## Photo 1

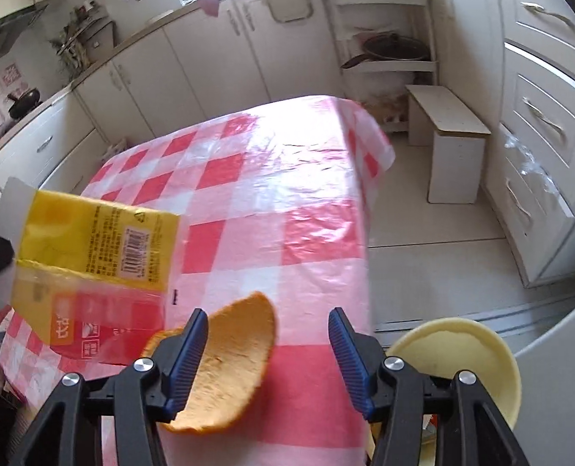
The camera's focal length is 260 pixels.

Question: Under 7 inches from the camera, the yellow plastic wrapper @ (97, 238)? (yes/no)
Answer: yes

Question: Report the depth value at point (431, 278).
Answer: Its depth is about 23 inches.

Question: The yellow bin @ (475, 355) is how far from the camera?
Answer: The camera is 10 inches from the yellow bin @ (475, 355).

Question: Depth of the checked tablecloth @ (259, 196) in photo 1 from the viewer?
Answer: Around 9 inches.

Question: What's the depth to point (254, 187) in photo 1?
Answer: About 10 inches.

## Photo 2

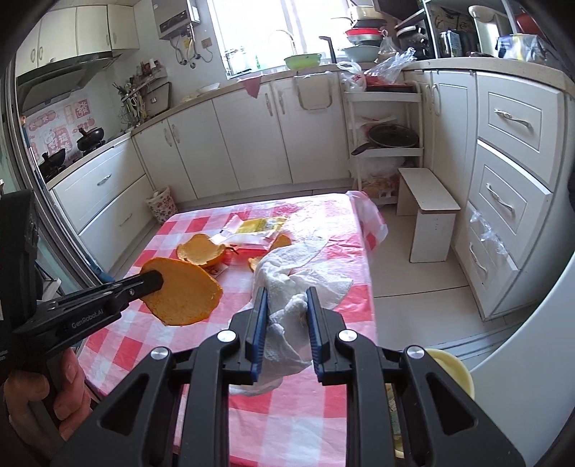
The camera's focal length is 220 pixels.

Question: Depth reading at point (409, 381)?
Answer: It's 2 inches away.

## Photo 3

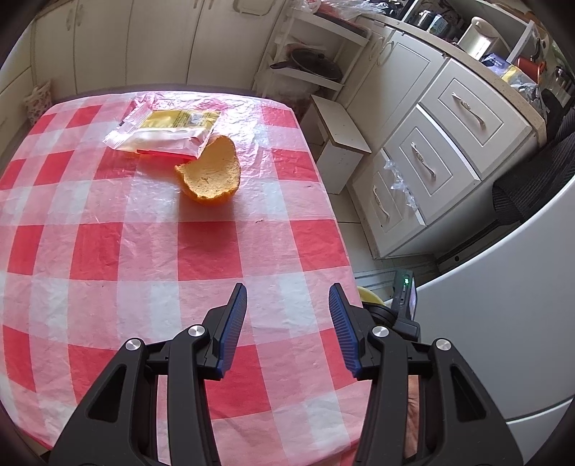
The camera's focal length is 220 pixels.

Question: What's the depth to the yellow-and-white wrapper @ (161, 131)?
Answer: Close to 8 inches.

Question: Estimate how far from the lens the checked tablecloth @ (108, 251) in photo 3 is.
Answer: The checked tablecloth @ (108, 251) in photo 3 sits about 6 inches away.

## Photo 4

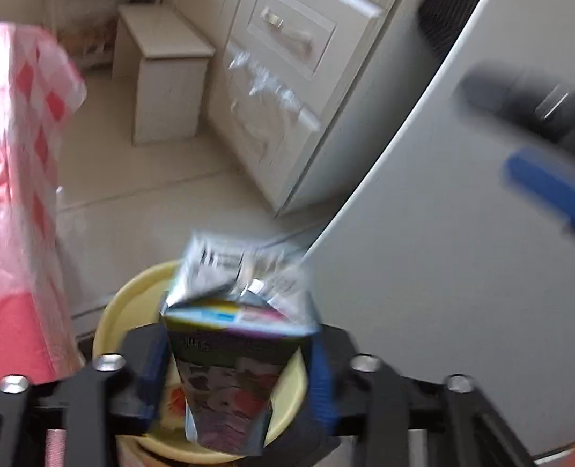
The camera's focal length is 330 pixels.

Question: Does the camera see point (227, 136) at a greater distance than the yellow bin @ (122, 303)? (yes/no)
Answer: yes

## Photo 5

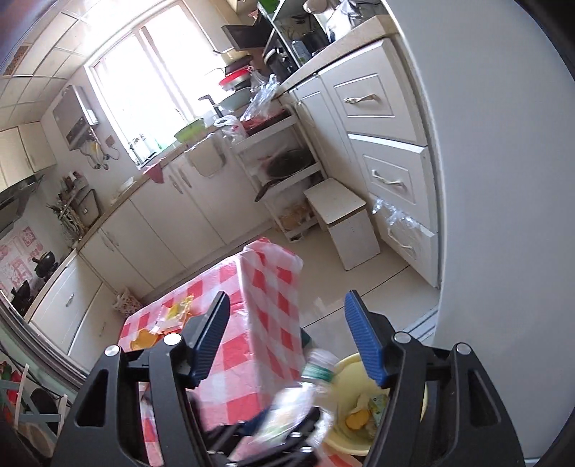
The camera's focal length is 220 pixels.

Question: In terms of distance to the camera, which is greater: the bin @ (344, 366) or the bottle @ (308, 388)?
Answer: The bin is farther.

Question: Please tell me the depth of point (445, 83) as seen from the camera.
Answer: The camera is 4 inches from point (445, 83).

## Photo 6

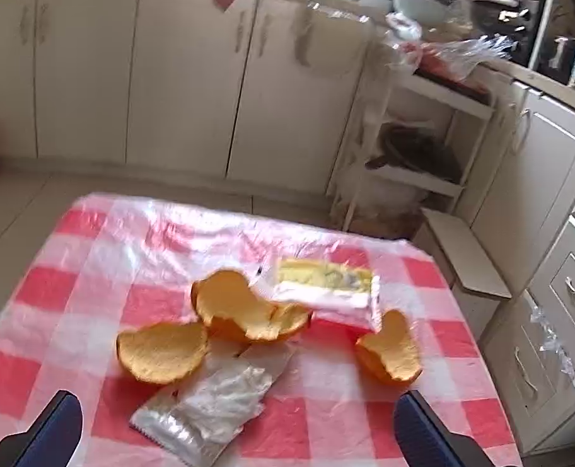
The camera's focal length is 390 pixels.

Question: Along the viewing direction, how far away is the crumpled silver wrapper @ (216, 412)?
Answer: Looks like 10 inches.

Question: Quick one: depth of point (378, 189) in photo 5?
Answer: Roughly 26 inches from the viewpoint.

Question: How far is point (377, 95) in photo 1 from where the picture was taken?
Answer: Estimated at 36 inches.

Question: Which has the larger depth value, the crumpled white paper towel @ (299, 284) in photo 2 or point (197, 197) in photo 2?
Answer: Point (197, 197) in photo 2 is the more distant one.

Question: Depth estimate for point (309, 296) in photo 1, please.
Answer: 6 inches, roughly.

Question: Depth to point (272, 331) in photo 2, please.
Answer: About 4 inches.

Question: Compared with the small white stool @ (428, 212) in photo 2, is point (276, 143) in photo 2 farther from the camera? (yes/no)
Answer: yes

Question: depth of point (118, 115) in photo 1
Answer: The camera is 48 inches from point (118, 115) in photo 1.

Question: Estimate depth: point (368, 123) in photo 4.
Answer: Roughly 24 inches.

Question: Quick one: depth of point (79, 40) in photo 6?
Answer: I'd estimate 41 inches.

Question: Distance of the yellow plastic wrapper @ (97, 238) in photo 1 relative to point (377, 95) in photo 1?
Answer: roughly 42 inches

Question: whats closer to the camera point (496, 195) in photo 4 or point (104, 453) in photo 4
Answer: point (104, 453) in photo 4

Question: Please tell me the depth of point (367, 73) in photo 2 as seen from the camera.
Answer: Maybe 31 inches.

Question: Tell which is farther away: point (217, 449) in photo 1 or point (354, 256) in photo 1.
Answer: Probably point (354, 256) in photo 1.

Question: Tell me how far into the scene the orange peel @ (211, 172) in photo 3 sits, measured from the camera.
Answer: Somewhere near 8 inches.

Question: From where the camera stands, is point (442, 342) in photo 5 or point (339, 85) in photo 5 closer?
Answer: Point (442, 342) in photo 5, I think.

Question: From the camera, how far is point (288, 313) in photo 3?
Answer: That's 7 inches.

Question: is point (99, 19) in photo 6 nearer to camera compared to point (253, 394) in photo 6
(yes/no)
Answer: no

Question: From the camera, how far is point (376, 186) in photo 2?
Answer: Around 42 inches.

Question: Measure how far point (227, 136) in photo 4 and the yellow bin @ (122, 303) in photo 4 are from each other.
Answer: About 22 inches.

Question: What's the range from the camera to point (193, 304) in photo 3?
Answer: Point (193, 304) in photo 3 sits about 6 inches away.

